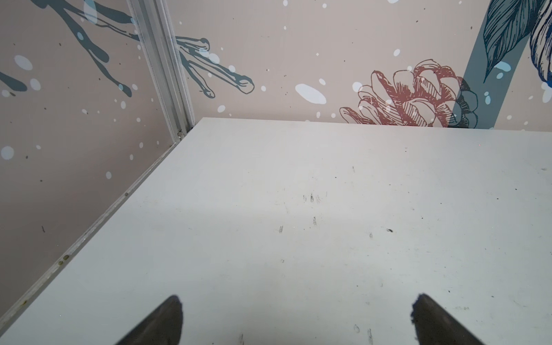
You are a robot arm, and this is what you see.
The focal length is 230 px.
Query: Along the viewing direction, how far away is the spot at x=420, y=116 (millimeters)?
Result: 441mm
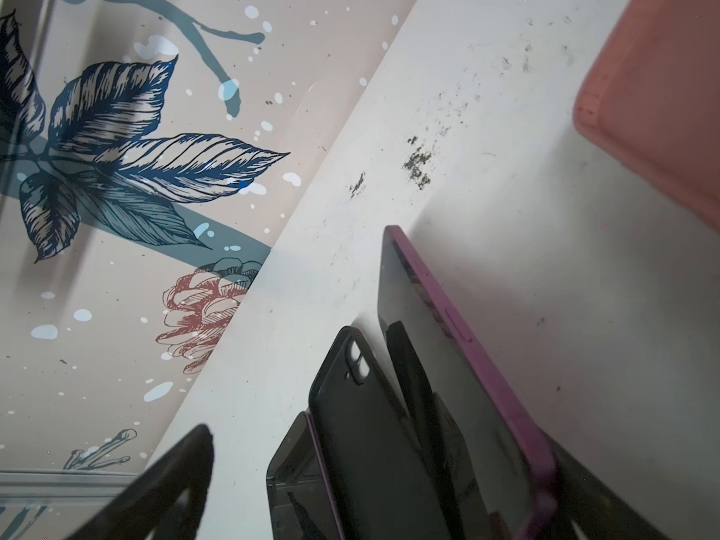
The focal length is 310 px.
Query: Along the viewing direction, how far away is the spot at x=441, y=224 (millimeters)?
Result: 213mm
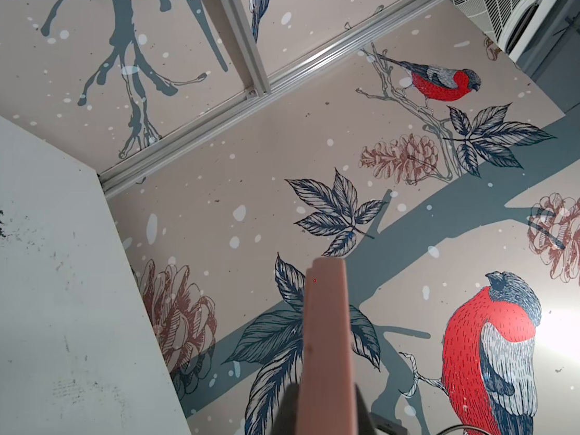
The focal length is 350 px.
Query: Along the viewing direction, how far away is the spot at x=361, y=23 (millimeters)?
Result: 830mm
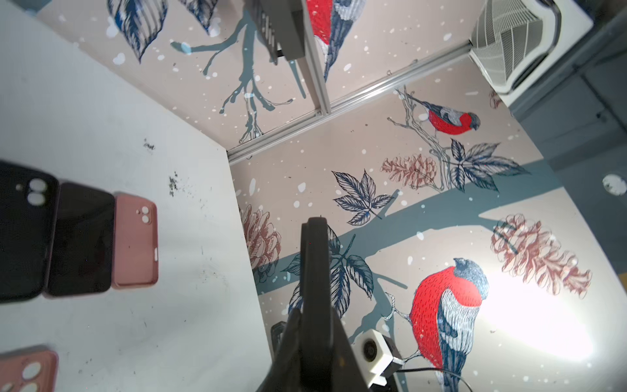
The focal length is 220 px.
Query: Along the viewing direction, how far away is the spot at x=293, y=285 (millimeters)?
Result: 747mm
